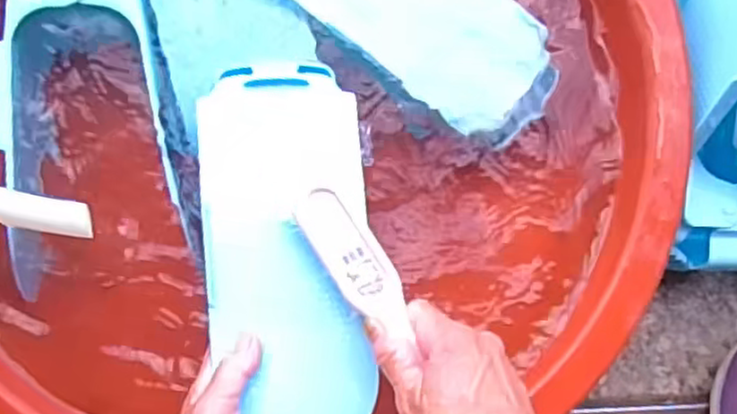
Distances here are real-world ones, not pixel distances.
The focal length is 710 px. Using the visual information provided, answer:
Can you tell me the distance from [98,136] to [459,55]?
25.3cm

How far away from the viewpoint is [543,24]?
51.7 centimetres

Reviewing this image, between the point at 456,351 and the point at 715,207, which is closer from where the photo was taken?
the point at 456,351

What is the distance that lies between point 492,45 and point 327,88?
12.6 centimetres

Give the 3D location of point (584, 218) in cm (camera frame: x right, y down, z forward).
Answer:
(15.1, 0.8, 48.9)

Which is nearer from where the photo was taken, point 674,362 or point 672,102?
point 672,102

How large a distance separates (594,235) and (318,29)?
23.9cm

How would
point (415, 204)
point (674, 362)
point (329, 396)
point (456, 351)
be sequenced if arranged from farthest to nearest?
point (674, 362) > point (415, 204) > point (329, 396) > point (456, 351)

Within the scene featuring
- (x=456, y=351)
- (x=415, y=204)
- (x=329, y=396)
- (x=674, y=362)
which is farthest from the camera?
(x=674, y=362)

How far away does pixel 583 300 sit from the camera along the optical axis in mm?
479

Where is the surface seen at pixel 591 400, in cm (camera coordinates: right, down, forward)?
(19.1, 16.5, 59.1)

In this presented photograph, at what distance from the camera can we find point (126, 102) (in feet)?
1.59

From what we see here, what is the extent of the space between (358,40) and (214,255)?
187mm

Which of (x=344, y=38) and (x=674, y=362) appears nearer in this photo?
(x=344, y=38)

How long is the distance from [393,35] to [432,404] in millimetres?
268

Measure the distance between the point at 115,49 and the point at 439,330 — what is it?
28.6 cm

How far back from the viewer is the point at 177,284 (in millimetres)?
479

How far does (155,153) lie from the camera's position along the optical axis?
0.48 m

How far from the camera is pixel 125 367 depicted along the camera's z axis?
18.29 inches

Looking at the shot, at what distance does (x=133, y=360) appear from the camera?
46.7 centimetres

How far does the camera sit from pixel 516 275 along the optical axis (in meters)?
0.48

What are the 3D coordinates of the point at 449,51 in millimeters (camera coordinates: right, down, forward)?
(58, -110, 509)

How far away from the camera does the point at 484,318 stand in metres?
0.48
